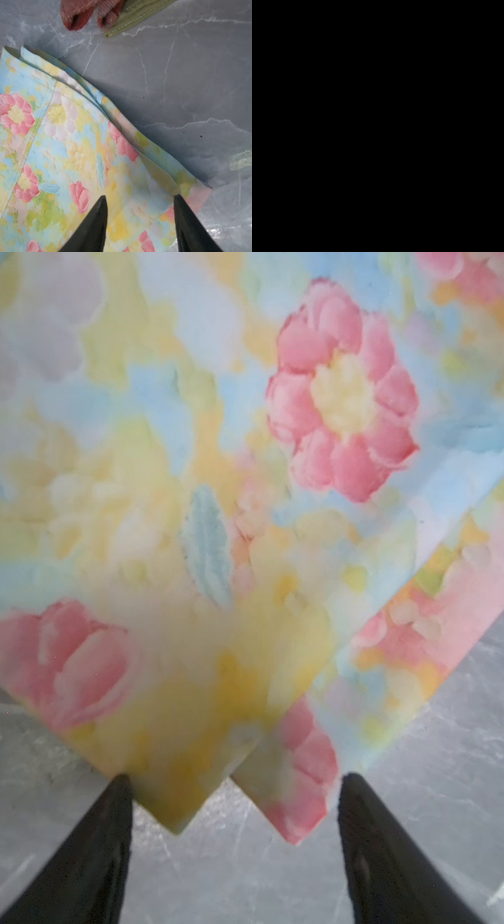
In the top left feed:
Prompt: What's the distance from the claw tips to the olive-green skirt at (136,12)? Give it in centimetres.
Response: approximately 14.7 cm

